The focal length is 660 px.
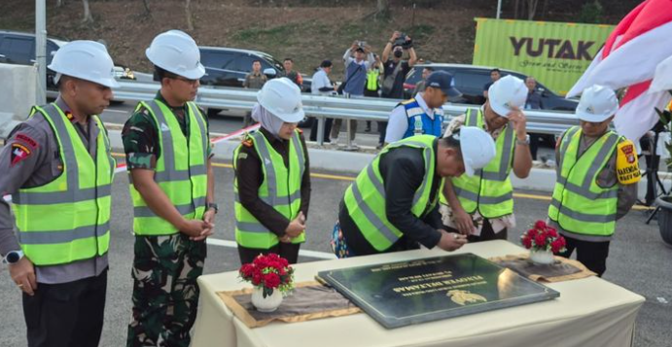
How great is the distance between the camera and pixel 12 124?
9.66 meters

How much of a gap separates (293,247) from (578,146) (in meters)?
2.07

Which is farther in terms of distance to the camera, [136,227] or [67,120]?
[136,227]

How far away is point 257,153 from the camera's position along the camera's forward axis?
374 centimetres

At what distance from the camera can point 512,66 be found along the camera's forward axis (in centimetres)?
2170

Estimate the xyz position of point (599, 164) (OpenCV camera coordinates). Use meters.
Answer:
(1.74, -0.06, 4.35)

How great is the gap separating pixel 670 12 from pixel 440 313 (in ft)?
14.5

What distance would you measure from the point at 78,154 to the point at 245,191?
3.36 feet

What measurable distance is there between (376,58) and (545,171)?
23.1 ft

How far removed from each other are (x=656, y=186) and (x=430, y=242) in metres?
6.39

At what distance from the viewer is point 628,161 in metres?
4.29

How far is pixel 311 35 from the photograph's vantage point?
31.8 m

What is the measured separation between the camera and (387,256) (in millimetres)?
3686

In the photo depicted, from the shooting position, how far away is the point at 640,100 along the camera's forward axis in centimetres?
592

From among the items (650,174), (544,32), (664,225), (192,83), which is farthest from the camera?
(544,32)

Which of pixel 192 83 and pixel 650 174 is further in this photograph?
pixel 650 174

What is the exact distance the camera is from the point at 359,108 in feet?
34.4

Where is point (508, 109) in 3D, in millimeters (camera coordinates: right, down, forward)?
(1095, -408, 4188)

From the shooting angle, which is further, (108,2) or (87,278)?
(108,2)

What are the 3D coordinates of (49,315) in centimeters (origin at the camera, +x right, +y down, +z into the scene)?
(-131, 65, 301)

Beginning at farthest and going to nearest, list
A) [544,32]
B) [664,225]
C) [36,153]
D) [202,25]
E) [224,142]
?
1. [202,25]
2. [544,32]
3. [224,142]
4. [664,225]
5. [36,153]

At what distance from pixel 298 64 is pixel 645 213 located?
21845 millimetres

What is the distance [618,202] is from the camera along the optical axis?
14.4ft
